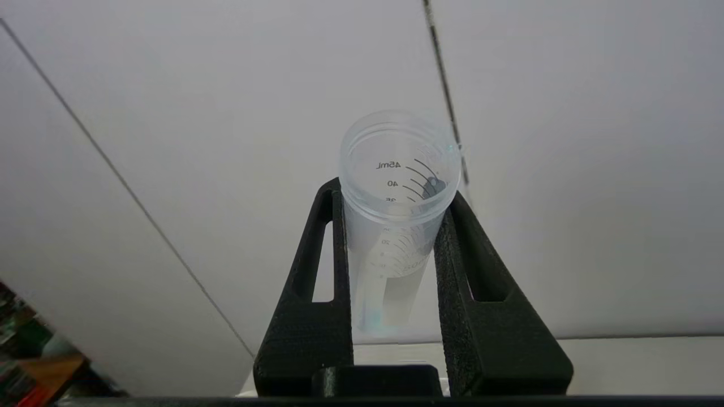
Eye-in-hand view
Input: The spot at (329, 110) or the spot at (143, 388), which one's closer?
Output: the spot at (329, 110)
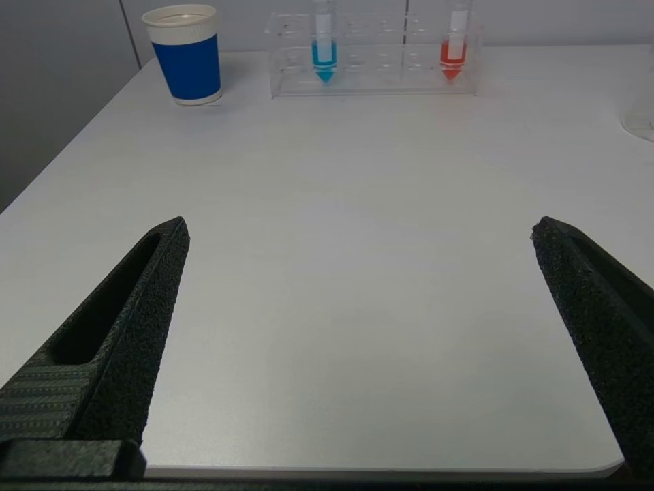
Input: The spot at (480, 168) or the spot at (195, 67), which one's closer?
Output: the spot at (480, 168)
